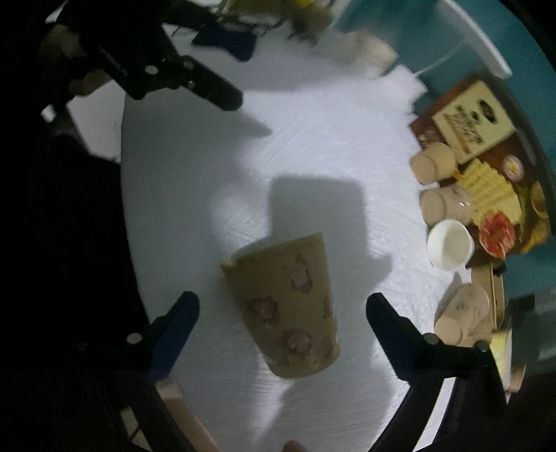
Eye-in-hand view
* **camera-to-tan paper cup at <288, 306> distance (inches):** 4.2
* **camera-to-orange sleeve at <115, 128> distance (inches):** not visible
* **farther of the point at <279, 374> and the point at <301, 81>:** point at <301, 81>
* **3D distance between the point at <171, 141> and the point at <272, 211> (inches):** 4.8
